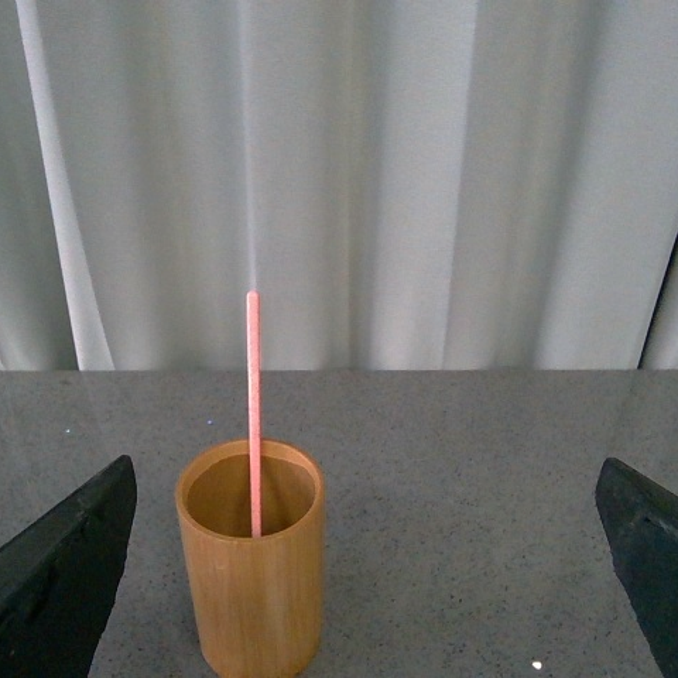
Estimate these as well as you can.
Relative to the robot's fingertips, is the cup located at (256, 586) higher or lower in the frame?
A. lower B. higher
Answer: A
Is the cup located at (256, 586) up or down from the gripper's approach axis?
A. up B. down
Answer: B
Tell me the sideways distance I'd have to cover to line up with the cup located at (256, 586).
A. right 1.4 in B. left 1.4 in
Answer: B
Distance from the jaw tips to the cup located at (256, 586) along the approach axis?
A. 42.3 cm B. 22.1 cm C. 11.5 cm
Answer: C
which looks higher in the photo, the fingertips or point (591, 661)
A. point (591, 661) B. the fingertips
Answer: B
